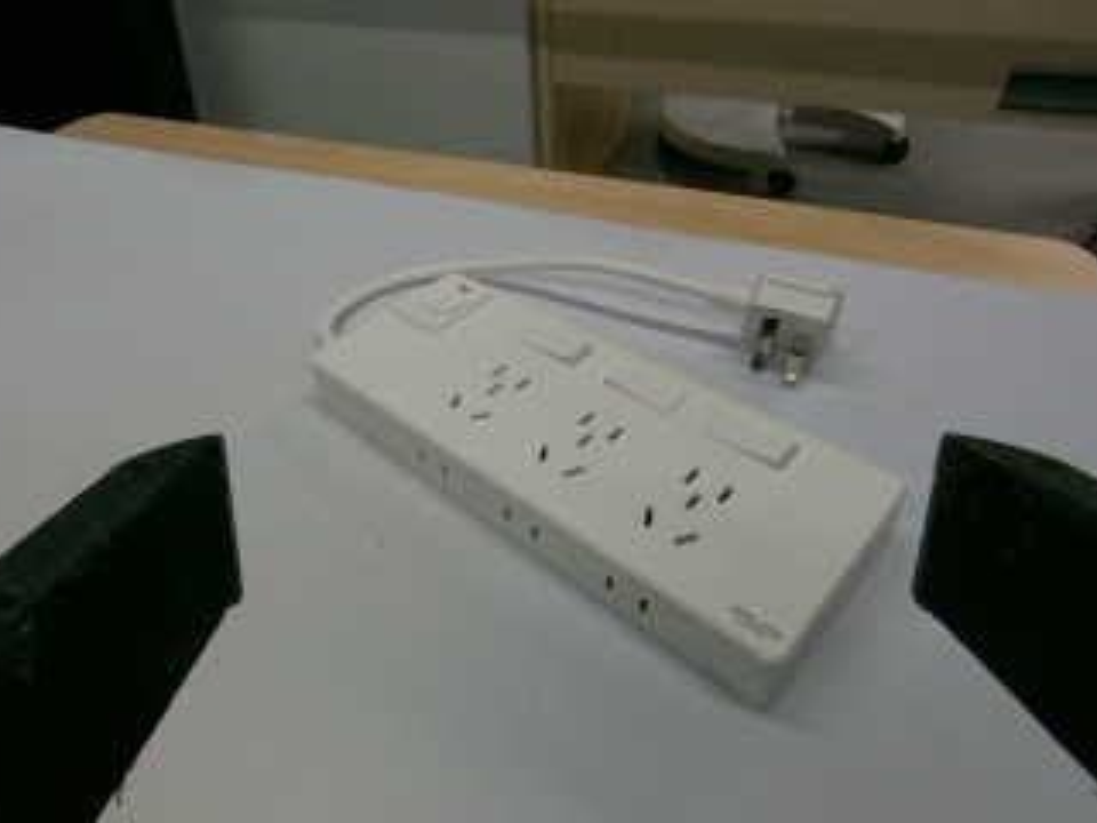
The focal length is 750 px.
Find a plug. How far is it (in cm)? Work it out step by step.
Position in the image: (793, 313)
Edges: (745, 316), (828, 339)
Apparent span = √((828 - 745)² + (339 - 316)²) = 86 px
Real span ≈ 3.4 cm
Distance = focal length × real span / apparent span = 750 × 3.4 / 86 = 29.7 cm
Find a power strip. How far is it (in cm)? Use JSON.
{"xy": [711, 519], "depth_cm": 23.0}
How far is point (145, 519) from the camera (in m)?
0.07
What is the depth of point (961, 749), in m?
0.20
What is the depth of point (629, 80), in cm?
141.7
